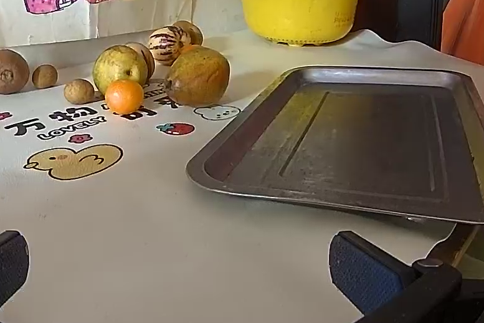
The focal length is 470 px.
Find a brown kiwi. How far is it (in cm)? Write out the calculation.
Position in the image: (4, 69)
Opposite edges: (4, 48), (4, 94)
Size in pixels = 94 - 48 = 46 px
True size ≈ 4.9 cm
Depth = focal length · true size / size in pixels = 470 · 4.9 / 46 = 50.1 cm
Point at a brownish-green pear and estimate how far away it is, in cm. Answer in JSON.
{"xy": [199, 75], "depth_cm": 40.5}
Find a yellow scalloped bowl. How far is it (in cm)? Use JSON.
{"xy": [298, 9], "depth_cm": 61.8}
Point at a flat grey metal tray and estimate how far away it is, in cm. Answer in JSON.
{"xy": [357, 143], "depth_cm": 33.9}
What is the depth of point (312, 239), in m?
0.231
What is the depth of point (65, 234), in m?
0.246
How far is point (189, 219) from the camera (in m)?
0.256
